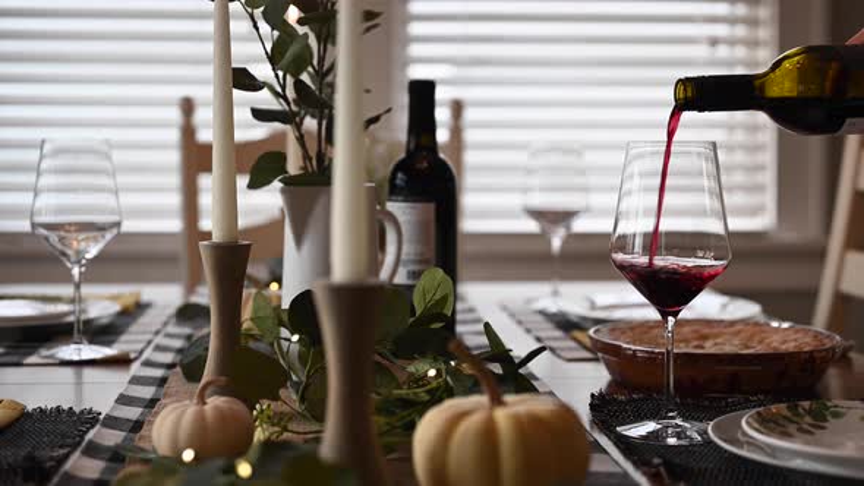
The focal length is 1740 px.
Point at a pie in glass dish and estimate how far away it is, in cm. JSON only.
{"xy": [718, 354], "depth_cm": 166.2}
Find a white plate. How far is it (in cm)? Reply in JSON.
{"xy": [648, 312], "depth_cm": 223.0}
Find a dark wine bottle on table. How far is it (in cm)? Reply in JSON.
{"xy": [425, 196], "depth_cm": 194.0}
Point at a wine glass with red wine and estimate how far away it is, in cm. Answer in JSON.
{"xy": [671, 251], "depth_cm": 154.7}
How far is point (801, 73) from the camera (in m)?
1.746
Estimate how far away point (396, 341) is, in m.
1.526
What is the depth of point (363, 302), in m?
1.185
